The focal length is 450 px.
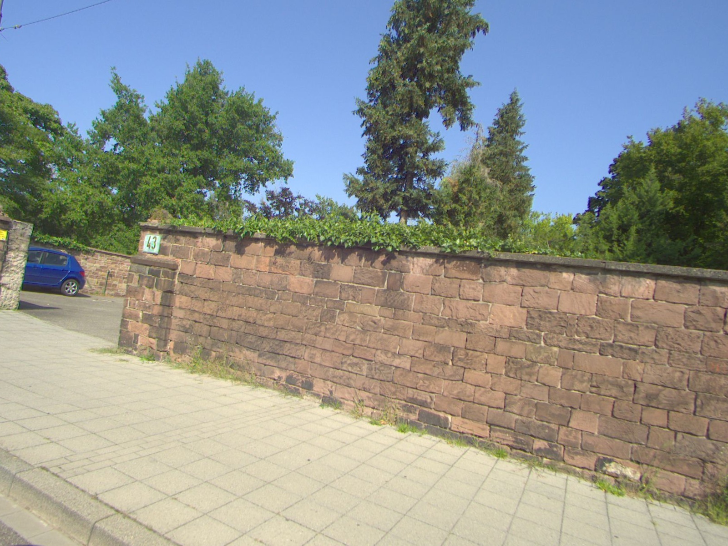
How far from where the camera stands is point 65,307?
40.7ft

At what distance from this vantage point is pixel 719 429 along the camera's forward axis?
152 inches

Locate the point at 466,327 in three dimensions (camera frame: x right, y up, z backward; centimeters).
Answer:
(109, -57, -487)

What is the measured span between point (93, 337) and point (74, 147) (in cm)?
3034

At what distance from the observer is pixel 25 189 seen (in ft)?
94.3

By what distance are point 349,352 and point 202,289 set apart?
102 inches

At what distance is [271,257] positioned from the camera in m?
6.14

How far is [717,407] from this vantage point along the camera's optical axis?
3.90 m

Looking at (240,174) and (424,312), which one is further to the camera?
(240,174)

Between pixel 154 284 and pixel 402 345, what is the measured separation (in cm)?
415

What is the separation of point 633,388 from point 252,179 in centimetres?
3681

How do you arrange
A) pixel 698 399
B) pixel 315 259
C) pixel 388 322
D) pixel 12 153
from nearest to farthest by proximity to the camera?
pixel 698 399
pixel 388 322
pixel 315 259
pixel 12 153

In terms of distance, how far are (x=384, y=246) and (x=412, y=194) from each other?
6699 mm

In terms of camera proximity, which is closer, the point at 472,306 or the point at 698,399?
the point at 698,399

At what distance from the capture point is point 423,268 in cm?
514

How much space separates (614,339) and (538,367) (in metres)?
0.72

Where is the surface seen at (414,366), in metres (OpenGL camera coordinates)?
(0.56, -1.00, -5.01)

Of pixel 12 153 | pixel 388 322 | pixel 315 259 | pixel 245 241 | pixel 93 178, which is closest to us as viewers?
pixel 388 322

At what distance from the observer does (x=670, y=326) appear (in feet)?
13.5

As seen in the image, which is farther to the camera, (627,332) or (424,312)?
(424,312)

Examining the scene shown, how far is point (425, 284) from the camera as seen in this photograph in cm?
512

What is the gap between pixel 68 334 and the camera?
8.04 metres

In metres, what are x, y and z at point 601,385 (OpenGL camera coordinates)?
(2.19, -1.01, -4.27)
